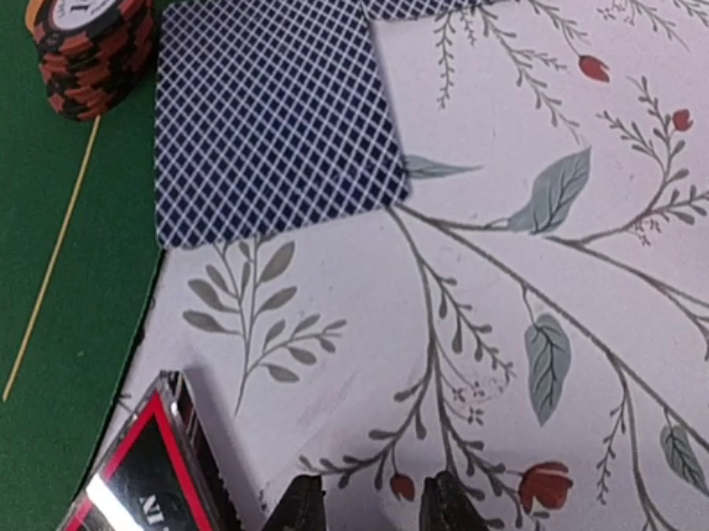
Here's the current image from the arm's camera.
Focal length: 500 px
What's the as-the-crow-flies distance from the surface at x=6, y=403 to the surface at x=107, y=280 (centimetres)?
Estimated: 5.2 cm.
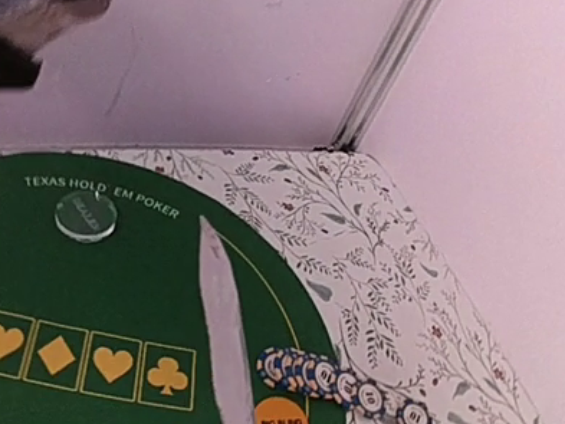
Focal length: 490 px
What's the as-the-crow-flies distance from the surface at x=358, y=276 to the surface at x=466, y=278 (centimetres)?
Estimated: 15.5 cm.
